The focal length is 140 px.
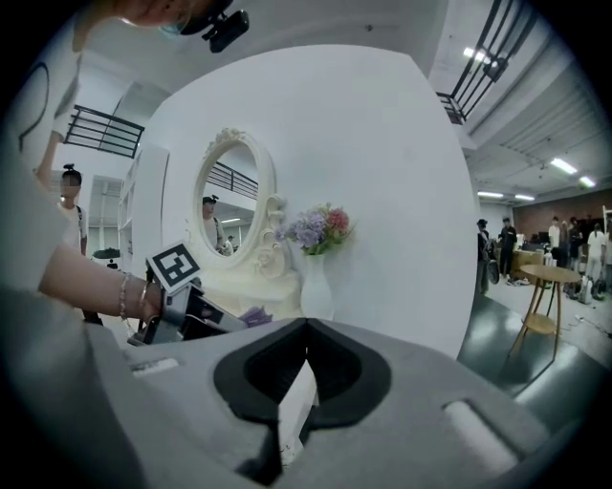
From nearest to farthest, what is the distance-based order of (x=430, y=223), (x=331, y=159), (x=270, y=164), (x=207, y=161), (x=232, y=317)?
(x=232, y=317)
(x=430, y=223)
(x=331, y=159)
(x=270, y=164)
(x=207, y=161)

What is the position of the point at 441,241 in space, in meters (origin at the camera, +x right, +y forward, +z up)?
(0.453, 0.385, 0.016)

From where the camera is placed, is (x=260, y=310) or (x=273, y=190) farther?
(x=273, y=190)

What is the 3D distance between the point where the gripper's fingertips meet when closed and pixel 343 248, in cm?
40.6

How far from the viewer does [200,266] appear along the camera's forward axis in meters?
0.182

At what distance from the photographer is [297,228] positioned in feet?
1.253

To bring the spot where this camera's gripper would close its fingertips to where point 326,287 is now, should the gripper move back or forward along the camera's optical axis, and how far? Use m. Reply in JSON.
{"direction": "forward", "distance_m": 0.313}

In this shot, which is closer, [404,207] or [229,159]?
[404,207]

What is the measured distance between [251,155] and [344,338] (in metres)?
0.756

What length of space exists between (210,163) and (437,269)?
3.827 ft

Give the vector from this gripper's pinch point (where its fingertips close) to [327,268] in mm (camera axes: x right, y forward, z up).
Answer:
(78, 402, -30)

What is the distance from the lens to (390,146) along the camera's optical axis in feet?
1.366

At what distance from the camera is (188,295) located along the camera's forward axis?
0.155m

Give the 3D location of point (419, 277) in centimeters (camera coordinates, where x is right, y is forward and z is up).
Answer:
(37.9, 41.3, -10.8)

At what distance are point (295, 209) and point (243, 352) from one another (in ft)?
1.681

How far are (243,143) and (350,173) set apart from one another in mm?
515

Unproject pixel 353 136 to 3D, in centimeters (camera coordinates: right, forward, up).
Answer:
(17.1, 45.1, 41.4)

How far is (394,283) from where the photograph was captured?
17.30 inches

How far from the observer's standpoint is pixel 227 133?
55.7 centimetres

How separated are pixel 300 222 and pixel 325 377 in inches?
13.45

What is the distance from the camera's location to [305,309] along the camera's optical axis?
0.425 m

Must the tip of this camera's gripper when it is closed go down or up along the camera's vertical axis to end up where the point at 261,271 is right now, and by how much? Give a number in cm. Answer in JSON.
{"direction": "down", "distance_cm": 4.9}

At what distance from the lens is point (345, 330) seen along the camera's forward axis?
0.266 ft

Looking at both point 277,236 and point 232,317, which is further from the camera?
point 277,236

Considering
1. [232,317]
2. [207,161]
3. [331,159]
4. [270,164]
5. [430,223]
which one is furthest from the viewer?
[207,161]

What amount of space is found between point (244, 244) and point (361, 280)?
0.474 m

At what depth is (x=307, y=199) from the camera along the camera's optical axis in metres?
0.515
